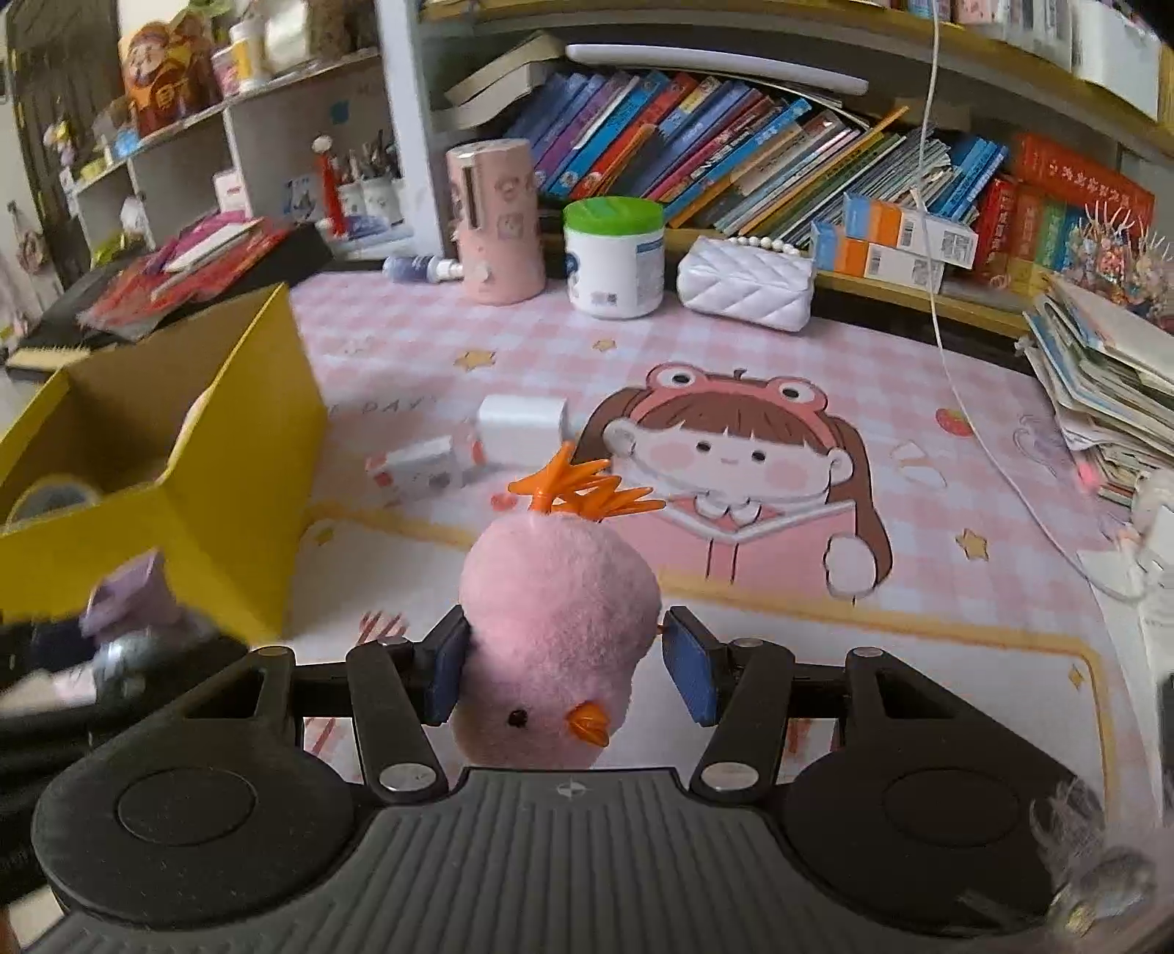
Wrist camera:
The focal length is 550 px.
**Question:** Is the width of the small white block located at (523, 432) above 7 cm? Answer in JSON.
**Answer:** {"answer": false}

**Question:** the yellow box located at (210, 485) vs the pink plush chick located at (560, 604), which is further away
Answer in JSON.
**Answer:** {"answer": "yellow box"}

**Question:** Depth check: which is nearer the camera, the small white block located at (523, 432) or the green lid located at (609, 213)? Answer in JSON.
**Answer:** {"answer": "small white block"}

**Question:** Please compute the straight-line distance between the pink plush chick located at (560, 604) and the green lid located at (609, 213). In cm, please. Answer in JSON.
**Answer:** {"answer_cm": 42.7}

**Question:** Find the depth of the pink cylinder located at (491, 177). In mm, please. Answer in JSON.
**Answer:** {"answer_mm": 446}

